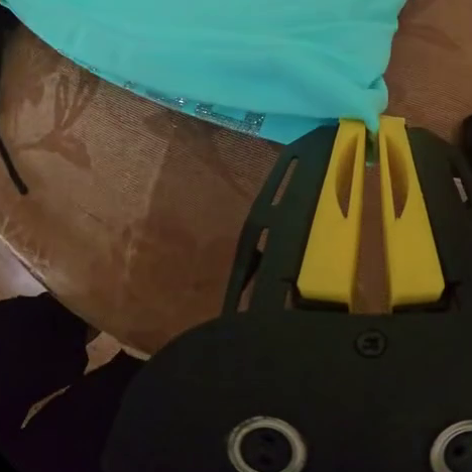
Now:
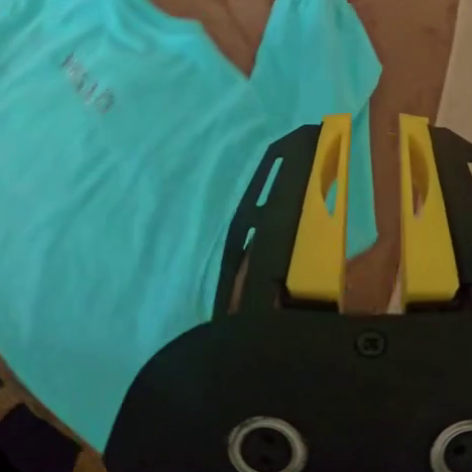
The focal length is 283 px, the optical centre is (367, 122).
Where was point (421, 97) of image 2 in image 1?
out of view
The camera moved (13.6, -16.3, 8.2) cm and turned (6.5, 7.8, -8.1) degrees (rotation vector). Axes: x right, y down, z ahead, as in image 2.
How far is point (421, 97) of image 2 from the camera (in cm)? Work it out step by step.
In image 1: out of view, so can't triangulate
Depth by eye ≈ 40.8 cm
